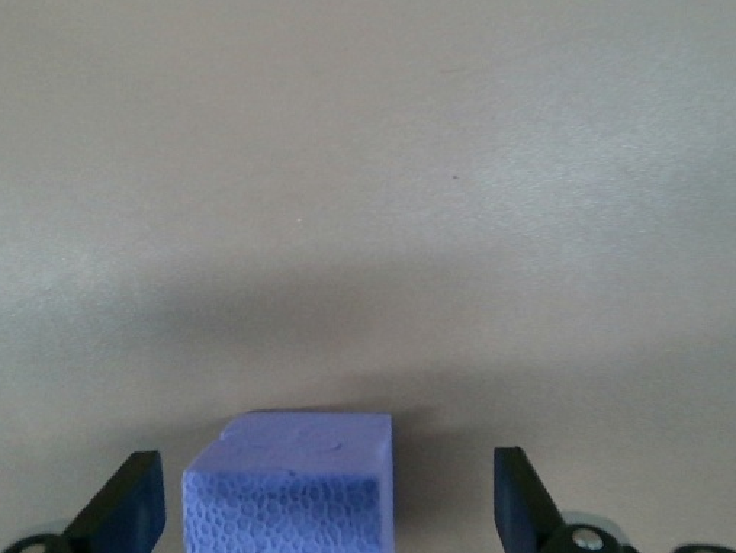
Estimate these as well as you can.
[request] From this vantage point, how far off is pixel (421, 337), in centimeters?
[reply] Approx. 21.1 cm.
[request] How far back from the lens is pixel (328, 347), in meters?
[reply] Approx. 0.213 m.
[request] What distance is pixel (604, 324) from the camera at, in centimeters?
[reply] Approx. 20.5 cm.
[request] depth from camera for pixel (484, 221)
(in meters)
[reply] Approx. 0.206 m.
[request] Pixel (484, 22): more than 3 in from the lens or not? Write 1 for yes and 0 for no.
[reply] 1
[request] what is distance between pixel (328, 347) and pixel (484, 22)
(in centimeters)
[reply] Approx. 13.3 cm.
